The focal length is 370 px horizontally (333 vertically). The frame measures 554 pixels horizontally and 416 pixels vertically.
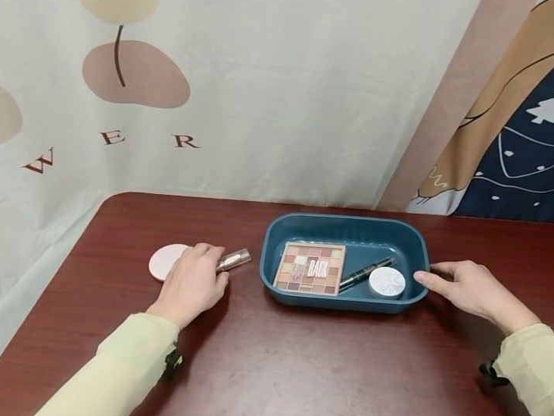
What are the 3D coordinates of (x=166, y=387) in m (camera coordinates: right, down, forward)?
(-0.143, 0.258, 0.476)

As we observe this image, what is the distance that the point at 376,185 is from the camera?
2.055 ft

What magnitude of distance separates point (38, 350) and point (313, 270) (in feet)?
1.323

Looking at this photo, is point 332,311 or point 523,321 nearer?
point 523,321

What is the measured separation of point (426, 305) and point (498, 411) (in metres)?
0.168

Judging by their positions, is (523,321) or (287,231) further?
(287,231)

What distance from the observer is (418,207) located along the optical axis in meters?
0.657

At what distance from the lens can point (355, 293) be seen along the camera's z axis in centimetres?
55.1

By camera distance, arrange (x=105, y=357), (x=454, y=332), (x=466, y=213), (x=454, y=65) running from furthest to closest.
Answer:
(x=466, y=213)
(x=454, y=332)
(x=454, y=65)
(x=105, y=357)

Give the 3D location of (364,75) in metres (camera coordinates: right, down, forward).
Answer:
(0.110, -0.184, 0.458)

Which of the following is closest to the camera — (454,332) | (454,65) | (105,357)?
(105,357)

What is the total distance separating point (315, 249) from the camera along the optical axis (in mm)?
604

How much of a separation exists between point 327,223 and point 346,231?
3.7 centimetres

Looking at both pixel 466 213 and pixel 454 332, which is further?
pixel 466 213

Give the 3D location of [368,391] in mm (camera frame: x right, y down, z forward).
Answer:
(118, 263, 459)

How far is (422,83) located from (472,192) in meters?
0.269

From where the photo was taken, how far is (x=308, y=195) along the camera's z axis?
0.676 meters

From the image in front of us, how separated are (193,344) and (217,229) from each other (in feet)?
0.736

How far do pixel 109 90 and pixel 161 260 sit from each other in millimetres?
287

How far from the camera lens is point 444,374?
0.471m

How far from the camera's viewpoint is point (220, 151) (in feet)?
2.014

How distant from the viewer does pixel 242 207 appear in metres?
0.706

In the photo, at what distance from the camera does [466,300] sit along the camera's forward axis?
1.430ft
